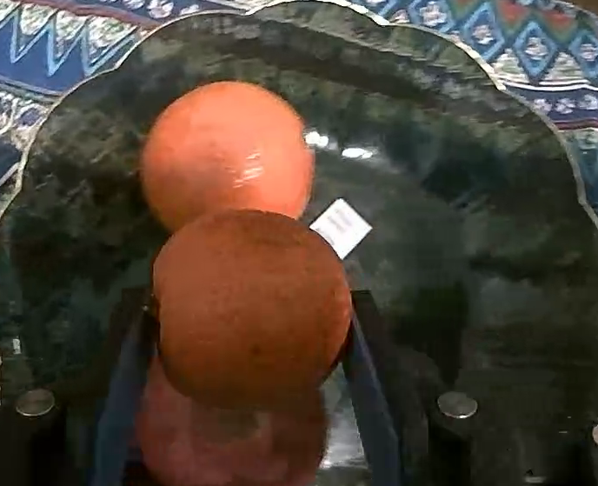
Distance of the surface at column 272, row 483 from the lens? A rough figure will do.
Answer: The camera sees the surface at column 272, row 483 at a depth of 16 cm.
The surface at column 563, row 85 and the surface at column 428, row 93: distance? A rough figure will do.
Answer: distance from the surface at column 563, row 85 to the surface at column 428, row 93 is roughly 10 cm
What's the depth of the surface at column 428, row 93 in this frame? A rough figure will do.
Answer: Seen from the camera, the surface at column 428, row 93 lies at a depth of 24 cm.
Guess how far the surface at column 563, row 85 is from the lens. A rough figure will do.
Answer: The range from the camera to the surface at column 563, row 85 is 27 cm.
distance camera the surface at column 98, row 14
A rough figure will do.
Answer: The distance between the lens and the surface at column 98, row 14 is 24 cm.
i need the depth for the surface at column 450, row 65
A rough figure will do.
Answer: The estimated depth of the surface at column 450, row 65 from the camera is 22 cm.
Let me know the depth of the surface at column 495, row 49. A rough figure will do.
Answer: The depth of the surface at column 495, row 49 is 28 cm.
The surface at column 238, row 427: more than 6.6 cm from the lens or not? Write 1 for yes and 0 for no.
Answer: 1
